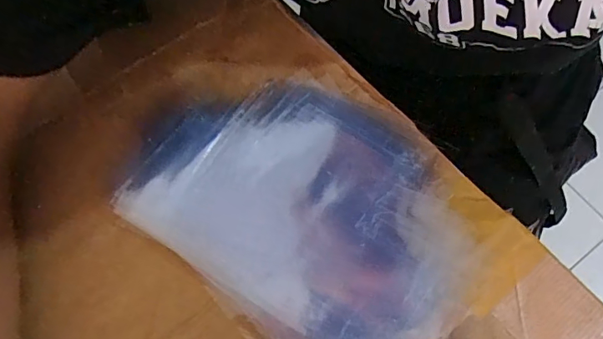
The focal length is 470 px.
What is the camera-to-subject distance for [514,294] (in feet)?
0.75

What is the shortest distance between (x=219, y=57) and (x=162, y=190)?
0.10 m

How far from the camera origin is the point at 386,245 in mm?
247

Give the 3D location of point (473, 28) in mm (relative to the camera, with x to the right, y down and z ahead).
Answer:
(112, -90, 297)

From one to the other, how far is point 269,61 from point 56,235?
16.5 cm

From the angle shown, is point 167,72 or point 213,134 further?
point 167,72

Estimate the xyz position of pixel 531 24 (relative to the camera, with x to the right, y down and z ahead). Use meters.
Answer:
(0.139, -0.088, 0.274)

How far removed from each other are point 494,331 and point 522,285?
29mm

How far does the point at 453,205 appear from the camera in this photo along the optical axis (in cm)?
25.7

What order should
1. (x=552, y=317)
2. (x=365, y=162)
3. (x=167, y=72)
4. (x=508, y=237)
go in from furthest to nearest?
1. (x=167, y=72)
2. (x=365, y=162)
3. (x=508, y=237)
4. (x=552, y=317)

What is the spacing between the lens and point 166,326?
256 millimetres

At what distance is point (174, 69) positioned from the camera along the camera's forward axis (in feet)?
1.08

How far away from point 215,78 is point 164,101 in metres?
0.04

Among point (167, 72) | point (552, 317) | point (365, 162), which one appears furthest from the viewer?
point (167, 72)

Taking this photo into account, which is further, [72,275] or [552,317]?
[72,275]

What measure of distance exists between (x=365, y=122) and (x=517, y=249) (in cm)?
11.5

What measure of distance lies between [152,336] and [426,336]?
5.64 inches

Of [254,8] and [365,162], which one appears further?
[254,8]

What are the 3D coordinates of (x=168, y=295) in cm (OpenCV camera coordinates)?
(-7.1, 6.9, 26.4)

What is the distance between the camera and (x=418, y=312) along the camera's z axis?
0.23 meters

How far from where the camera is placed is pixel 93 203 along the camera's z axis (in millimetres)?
298

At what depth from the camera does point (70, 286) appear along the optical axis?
27.5 cm

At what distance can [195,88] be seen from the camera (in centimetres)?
32.3
